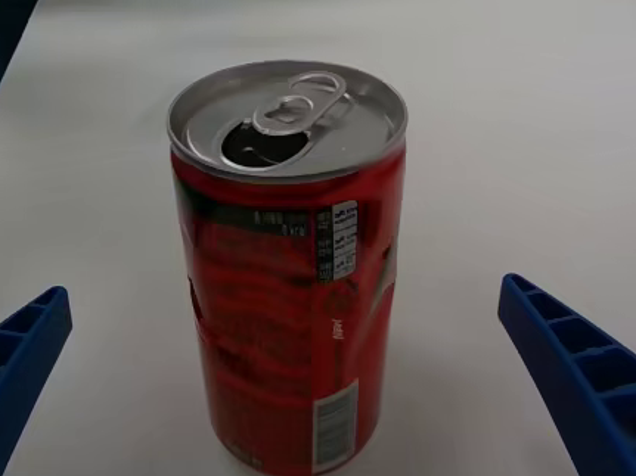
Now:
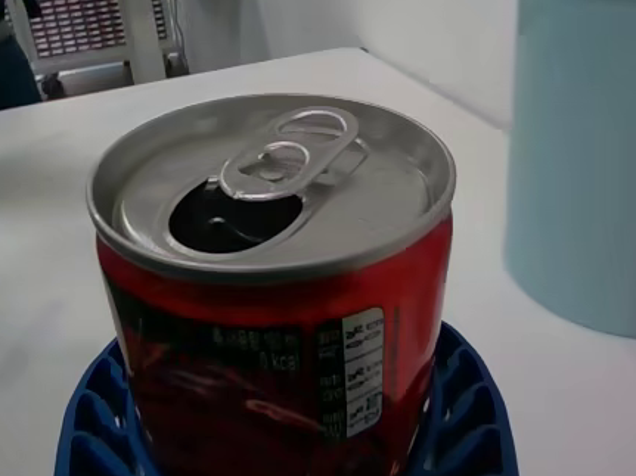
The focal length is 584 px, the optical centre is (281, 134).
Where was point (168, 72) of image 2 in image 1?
out of view
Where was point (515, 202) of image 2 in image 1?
out of view
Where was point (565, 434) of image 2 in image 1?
out of view
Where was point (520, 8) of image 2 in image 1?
out of view
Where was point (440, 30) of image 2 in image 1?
out of view
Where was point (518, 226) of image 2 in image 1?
out of view
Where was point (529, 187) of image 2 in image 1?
out of view
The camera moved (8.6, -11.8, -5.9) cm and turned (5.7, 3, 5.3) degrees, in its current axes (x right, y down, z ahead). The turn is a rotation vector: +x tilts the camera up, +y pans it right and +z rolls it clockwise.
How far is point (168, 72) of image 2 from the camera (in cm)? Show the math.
Same point in image 1: out of view, so can't triangulate
Estimated depth ≈ 343.2 cm
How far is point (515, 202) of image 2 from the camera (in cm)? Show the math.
Same point in image 1: out of view, so can't triangulate
Estimated depth ≈ 40.5 cm
